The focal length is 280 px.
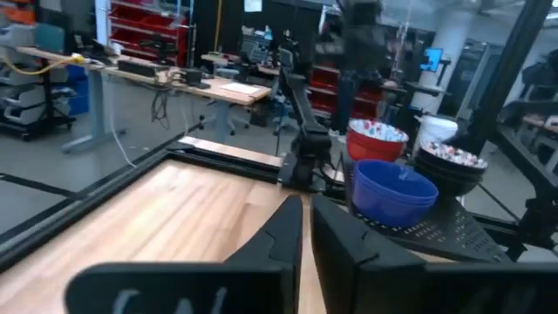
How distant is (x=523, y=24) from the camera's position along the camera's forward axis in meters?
0.518

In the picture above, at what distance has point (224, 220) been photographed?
56.3 centimetres

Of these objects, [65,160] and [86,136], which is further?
[86,136]

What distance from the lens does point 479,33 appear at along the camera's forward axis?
3.558m

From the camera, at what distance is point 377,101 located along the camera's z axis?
11.783 ft

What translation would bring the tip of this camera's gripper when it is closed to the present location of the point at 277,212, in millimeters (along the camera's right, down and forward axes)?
(-11, -3, -23)

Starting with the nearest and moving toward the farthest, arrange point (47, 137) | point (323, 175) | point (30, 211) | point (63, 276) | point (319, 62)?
point (63, 276), point (319, 62), point (323, 175), point (30, 211), point (47, 137)

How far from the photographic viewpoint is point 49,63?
7.783ft

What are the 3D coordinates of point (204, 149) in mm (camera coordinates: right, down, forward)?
(-225, -31, 827)

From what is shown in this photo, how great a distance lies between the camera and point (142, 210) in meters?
0.543

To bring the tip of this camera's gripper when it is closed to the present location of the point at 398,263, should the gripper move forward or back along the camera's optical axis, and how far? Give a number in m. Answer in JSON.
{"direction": "back", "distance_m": 0.053}

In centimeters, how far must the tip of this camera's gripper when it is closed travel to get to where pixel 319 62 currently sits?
43.5

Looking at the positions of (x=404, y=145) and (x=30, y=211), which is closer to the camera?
(x=404, y=145)

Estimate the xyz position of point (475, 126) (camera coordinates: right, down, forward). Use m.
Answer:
(0.415, -0.071, 0.598)

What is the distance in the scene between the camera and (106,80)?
2931 millimetres

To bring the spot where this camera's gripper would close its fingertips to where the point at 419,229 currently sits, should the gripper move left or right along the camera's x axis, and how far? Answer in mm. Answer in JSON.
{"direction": "right", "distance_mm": 188}

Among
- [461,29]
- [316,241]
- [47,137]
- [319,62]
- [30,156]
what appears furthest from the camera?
[461,29]

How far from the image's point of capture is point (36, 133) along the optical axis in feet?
8.358

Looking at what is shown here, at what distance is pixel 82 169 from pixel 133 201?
2127mm

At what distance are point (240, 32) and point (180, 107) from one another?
4.707ft

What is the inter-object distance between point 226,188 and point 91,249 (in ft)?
0.975

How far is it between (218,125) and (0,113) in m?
1.891

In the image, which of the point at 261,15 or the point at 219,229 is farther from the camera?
the point at 261,15

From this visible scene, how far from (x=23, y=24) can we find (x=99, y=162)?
1.197 metres

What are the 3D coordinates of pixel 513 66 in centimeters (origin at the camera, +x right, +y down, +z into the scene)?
(44.9, -18.1, 54.0)

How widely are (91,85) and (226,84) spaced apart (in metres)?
1.308

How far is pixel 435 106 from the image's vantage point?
366.7cm
